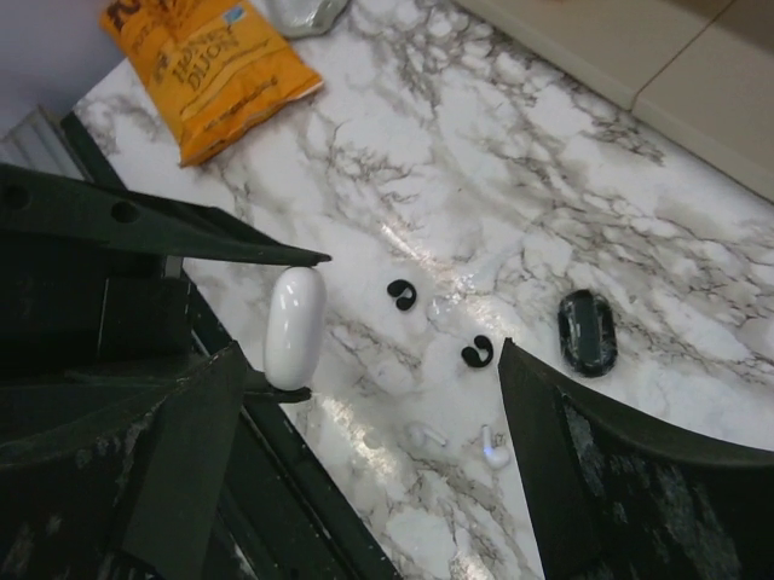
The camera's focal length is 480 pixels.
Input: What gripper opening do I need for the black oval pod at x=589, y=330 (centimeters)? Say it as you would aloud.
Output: four centimetres
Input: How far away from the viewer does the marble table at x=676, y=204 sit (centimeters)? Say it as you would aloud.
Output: thirty-eight centimetres
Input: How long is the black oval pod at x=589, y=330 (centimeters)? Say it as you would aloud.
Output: seven centimetres
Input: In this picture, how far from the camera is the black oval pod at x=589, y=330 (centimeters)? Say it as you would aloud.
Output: thirty-five centimetres
